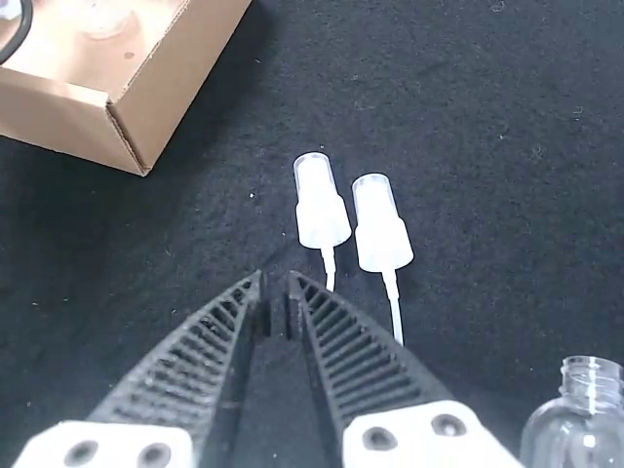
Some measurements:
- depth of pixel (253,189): 219 mm
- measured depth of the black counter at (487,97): 243 mm
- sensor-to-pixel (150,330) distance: 189 mm
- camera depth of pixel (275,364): 181 mm
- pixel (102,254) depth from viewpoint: 206 mm
